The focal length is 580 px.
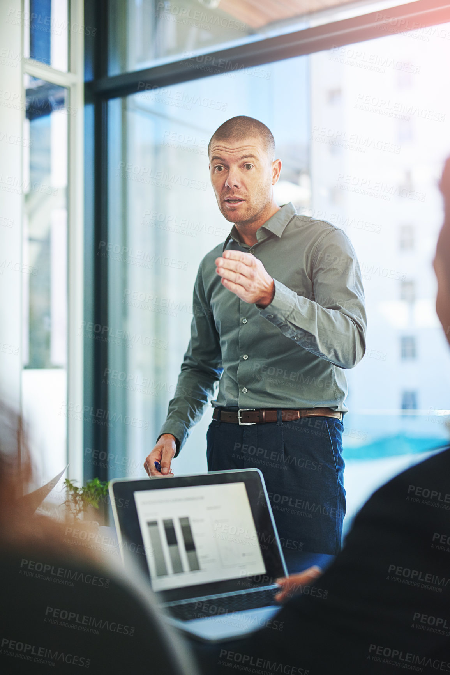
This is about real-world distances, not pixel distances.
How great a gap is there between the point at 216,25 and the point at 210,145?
169 cm

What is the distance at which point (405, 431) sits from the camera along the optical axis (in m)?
2.97

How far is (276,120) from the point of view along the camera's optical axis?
311 centimetres

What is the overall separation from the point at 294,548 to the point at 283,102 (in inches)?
92.7

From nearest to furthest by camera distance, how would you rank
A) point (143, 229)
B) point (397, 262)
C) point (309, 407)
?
point (309, 407)
point (397, 262)
point (143, 229)

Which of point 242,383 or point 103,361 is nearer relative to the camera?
point 242,383

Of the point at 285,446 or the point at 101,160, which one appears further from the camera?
the point at 101,160

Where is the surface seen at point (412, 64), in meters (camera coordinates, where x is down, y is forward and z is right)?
(-1.23, 2.62, 0.84)

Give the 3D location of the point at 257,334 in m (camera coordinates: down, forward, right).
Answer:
(-0.01, 1.78, 0.10)

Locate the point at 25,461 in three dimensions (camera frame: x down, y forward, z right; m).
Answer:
(0.10, 0.46, -0.16)

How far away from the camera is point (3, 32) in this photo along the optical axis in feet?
10.3

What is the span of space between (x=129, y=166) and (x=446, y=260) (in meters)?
3.22

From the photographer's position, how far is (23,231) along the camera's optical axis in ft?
10.7

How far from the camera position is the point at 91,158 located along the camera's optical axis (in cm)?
354

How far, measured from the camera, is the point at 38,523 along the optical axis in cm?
46

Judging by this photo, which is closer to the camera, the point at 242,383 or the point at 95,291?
the point at 242,383

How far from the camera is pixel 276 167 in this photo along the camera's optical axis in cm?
192

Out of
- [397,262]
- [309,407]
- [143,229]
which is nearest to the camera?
[309,407]

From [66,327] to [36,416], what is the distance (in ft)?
10.2

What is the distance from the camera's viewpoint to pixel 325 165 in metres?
3.06

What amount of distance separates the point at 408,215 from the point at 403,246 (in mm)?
157

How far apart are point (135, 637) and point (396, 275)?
2667 mm

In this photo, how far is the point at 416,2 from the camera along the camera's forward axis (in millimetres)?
2471
